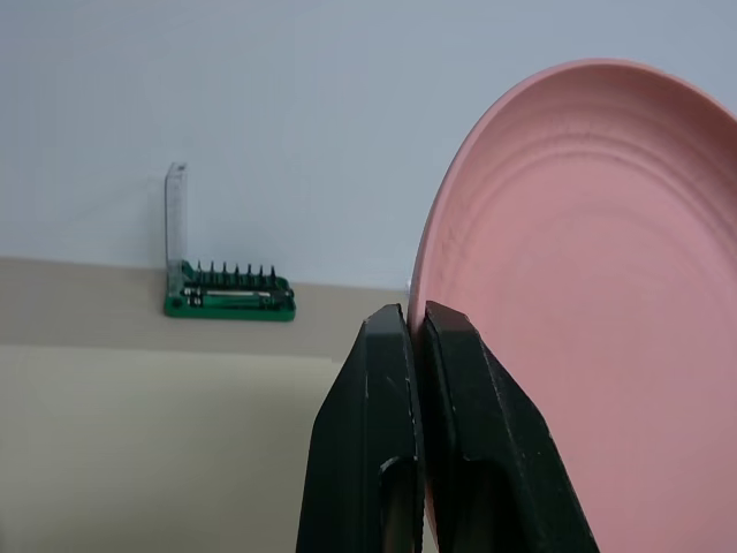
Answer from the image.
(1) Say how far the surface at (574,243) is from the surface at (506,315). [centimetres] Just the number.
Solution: 3.8
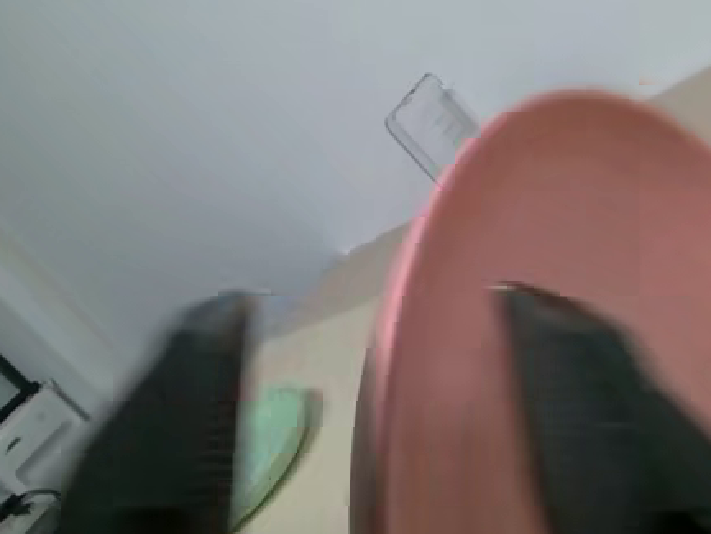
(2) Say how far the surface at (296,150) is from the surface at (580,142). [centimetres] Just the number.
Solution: 79.6
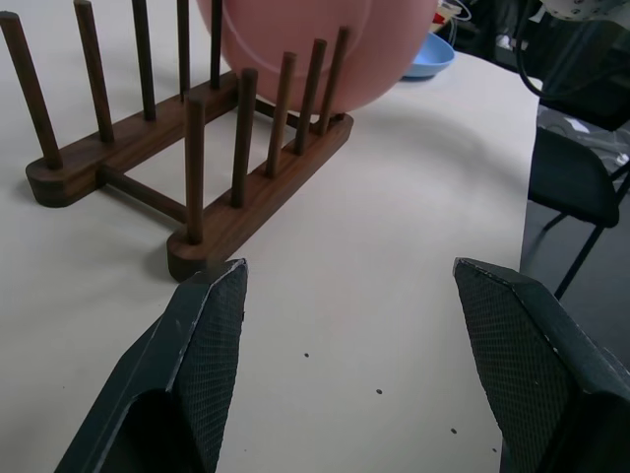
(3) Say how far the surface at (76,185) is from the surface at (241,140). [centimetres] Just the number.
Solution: 10.6
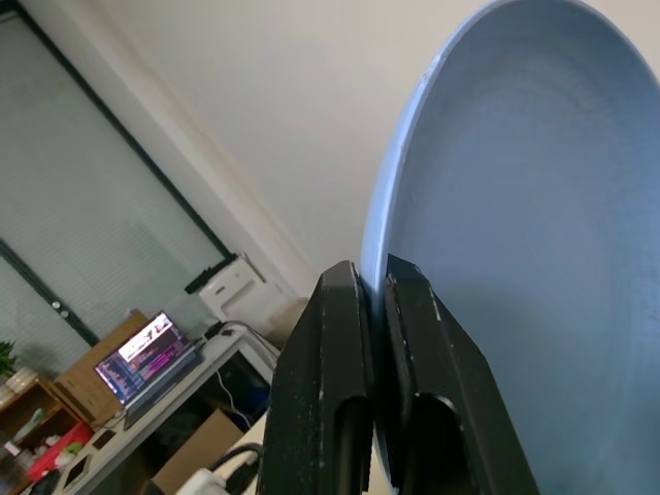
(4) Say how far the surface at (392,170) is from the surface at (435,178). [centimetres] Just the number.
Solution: 4.2
